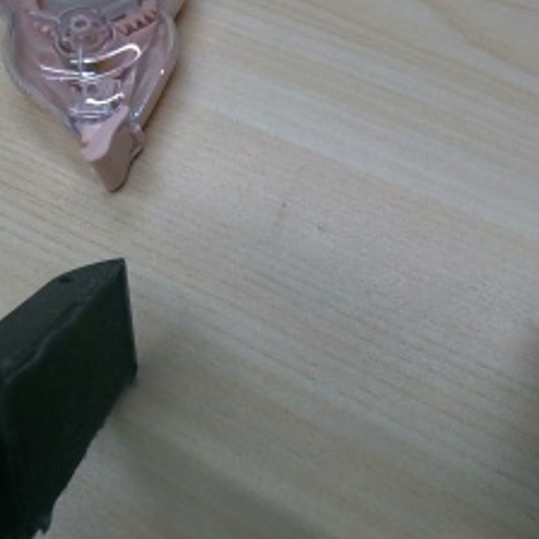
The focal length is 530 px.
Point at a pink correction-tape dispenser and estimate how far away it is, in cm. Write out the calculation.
Location: (87, 10)
Edges: (10, 75), (169, 75)
Size in the image = 169 - 10 = 159 px
Actual size: about 3.6 cm
Depth = focal length * actual size / size in the image = 530 * 3.6 / 159 = 12.0 cm
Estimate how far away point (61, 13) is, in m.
0.130
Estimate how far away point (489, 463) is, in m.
0.091
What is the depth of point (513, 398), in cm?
9.7
